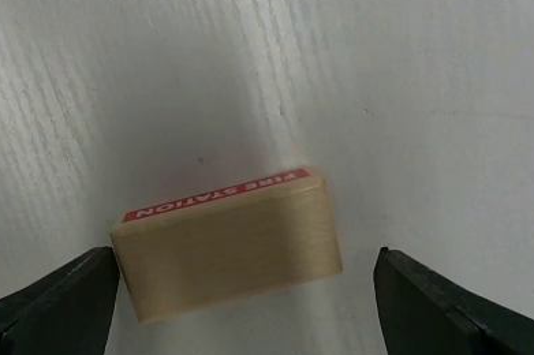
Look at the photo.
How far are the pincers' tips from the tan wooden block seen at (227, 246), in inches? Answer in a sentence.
The tan wooden block seen at (227, 246) is located 0.3in from the end effector's fingertips.

